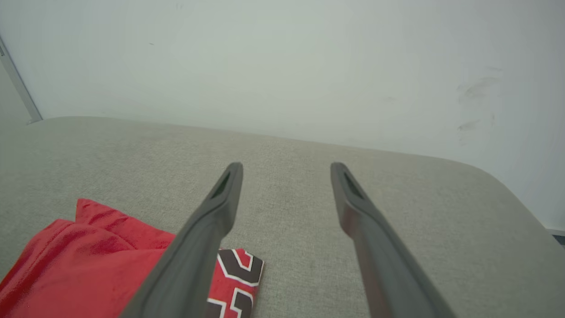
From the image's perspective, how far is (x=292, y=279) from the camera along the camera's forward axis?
219 millimetres

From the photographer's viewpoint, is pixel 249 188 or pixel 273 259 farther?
pixel 249 188

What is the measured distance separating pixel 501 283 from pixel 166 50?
799 millimetres

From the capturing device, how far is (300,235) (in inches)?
10.22

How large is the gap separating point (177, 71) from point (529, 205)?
43.49 inches

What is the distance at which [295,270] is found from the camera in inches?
8.87

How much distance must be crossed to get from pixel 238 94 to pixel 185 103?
0.177 meters

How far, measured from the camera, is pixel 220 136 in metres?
0.479

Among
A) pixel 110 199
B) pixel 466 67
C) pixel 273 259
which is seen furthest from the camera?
pixel 466 67

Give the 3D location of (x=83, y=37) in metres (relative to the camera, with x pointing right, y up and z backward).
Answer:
(-0.588, 0.359, -0.629)

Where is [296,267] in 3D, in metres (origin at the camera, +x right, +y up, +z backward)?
(0.014, -0.111, -0.228)

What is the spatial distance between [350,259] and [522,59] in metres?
0.597

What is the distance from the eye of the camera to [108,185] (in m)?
0.320

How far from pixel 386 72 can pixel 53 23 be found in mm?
962

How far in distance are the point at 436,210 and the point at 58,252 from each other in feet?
1.426

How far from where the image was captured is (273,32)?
1.740ft

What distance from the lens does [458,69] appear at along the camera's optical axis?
490 mm

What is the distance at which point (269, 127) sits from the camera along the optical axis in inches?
26.07

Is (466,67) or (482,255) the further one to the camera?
(466,67)

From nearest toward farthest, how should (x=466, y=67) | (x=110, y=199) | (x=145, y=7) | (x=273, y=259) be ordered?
1. (x=273, y=259)
2. (x=110, y=199)
3. (x=466, y=67)
4. (x=145, y=7)

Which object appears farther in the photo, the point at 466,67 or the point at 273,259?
the point at 466,67

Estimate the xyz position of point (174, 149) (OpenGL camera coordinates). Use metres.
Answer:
(-0.201, 0.017, -0.413)

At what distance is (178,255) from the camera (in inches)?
2.47
